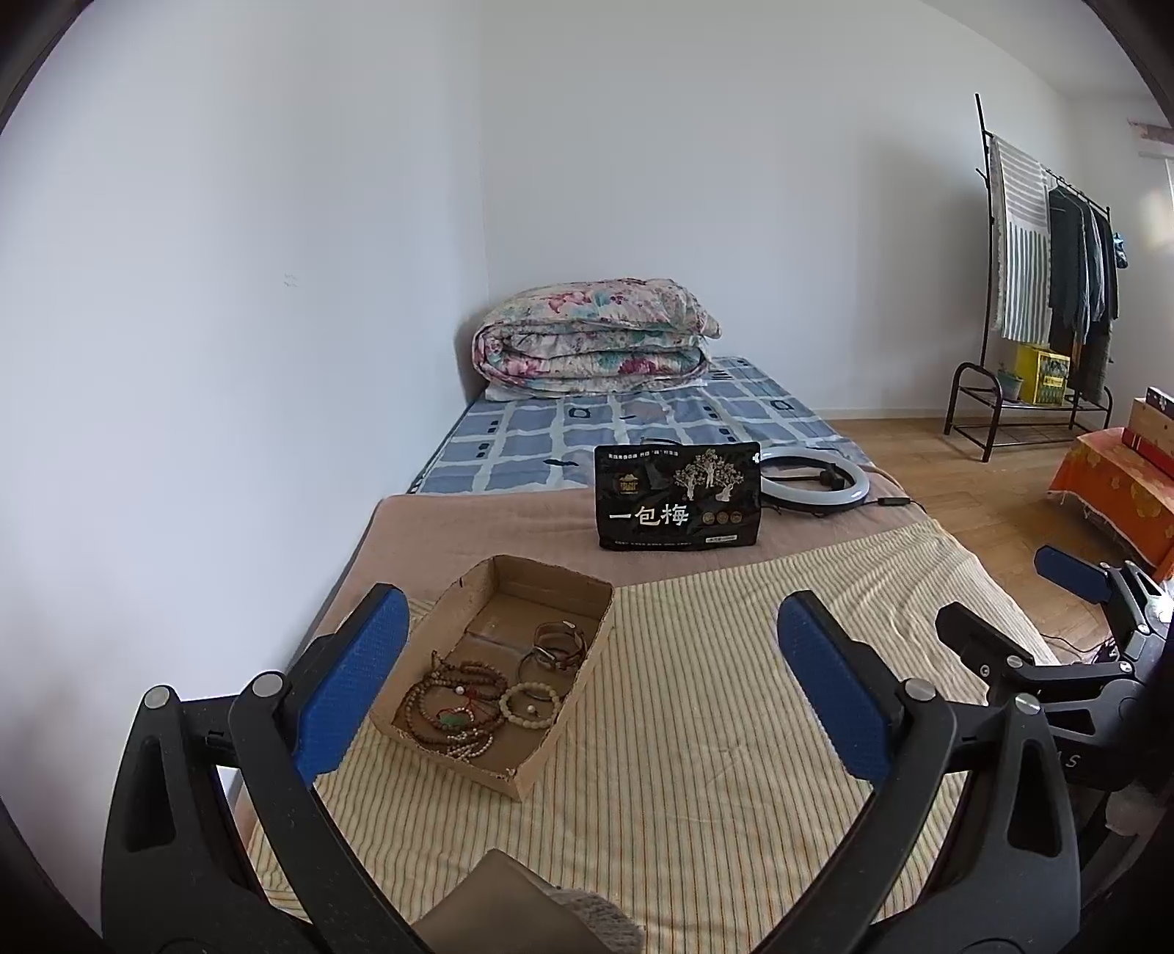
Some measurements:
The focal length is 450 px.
### Based on this photo, what's the distance between the folded floral quilt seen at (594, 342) and the black snack bag seen at (676, 497) (inches)? Use a full sentence.
A straight line from the folded floral quilt to the black snack bag would be 31.8 inches long.

### The black snack bag less wide than 5 inches? (Y/N)
N

### What is the length of the black snack bag at its widest or tallest, whichever is longer (inches)? Use a full sentence.
Measured along its longest side, the black snack bag is about 9.3 inches.

### Tell me the distance from the viewpoint to the black snack bag. (in inches) Use a full sentence.
From where the picture was taken, the black snack bag is about 24.7 inches away.

### Say the depth of the shallow cardboard box. (in inches) Use a full sentence.
Relative to the camera, the shallow cardboard box sits at a depth of 20.4 inches.

